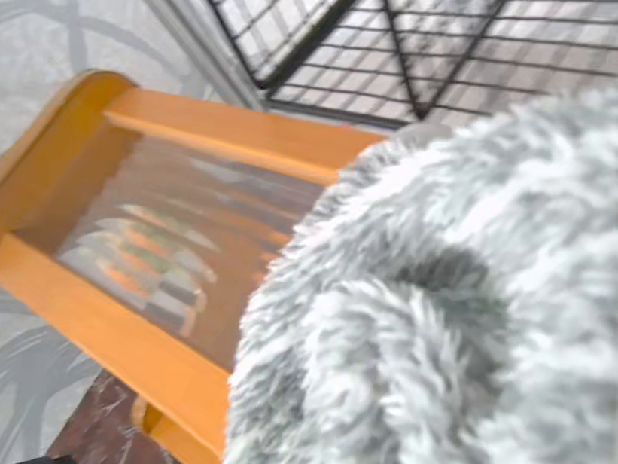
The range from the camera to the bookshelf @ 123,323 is 19 cm.
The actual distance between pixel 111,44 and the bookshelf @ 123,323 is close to 54 cm.
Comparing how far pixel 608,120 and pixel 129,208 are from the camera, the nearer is pixel 608,120.
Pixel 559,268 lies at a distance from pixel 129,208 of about 20 cm.
